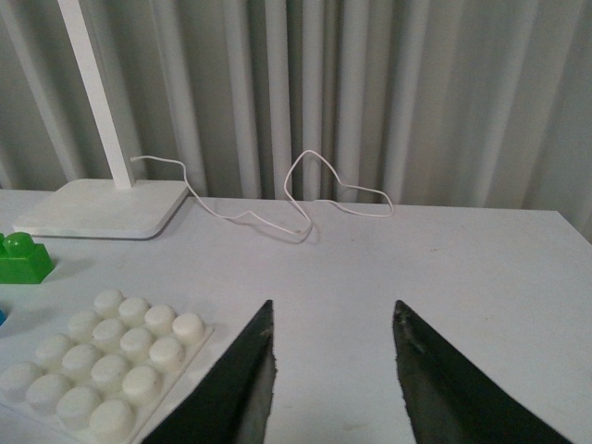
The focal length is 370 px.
Operator: Distance from the spot at (x=19, y=429) to the pleated grey curtain at (x=416, y=92)?
Robot: 22.3 in.
Operator: Distance from the spot at (x=361, y=363) to the spot at (x=370, y=132)?
Robot: 14.7 in.
Operator: Distance from the spot at (x=232, y=39) to the spot at (x=146, y=373)?
Robot: 17.3 in.
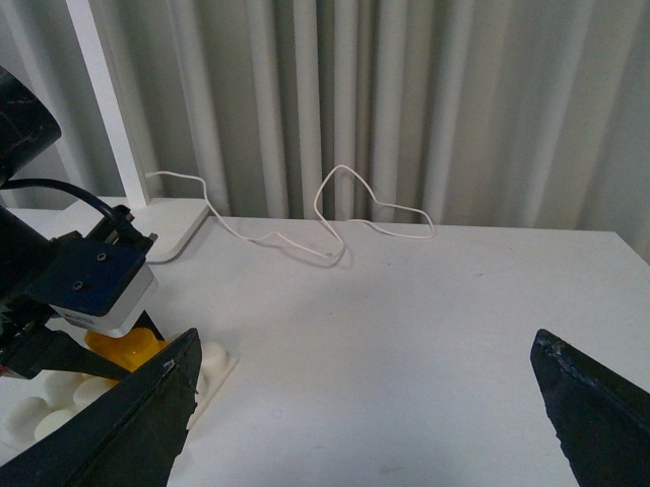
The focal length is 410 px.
Operator: Distance from the spot at (x=608, y=317) to the yellow block at (x=120, y=350)?
Robot: 17.6 in.
Operator: Distance from the spot at (x=341, y=241) to the spot at (x=337, y=378)?
Robot: 9.1 in.
Operator: Distance from the spot at (x=208, y=128) to the spot at (x=45, y=95)?
Robot: 9.6 in.
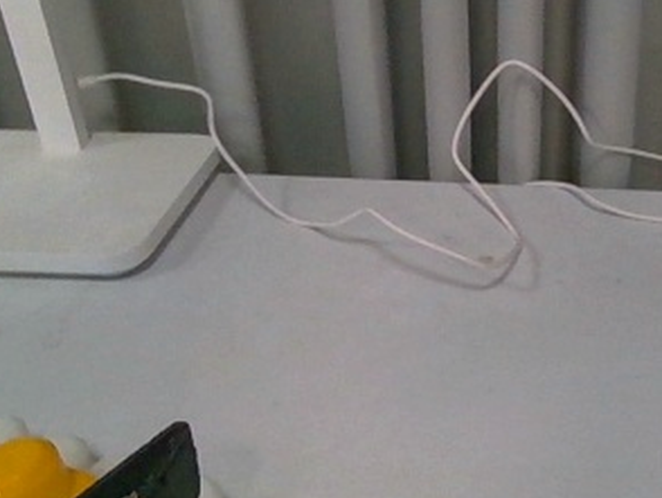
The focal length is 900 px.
Operator: Distance from the spot at (x=77, y=251) to the spot at (x=174, y=174)?
Robot: 3.8 in.
Operator: Distance from the spot at (x=244, y=348) to the spot at (x=208, y=255)?
Robot: 3.8 in.
Operator: Distance from the spot at (x=14, y=230) to the spot at (x=14, y=357)?
Robot: 4.2 in.
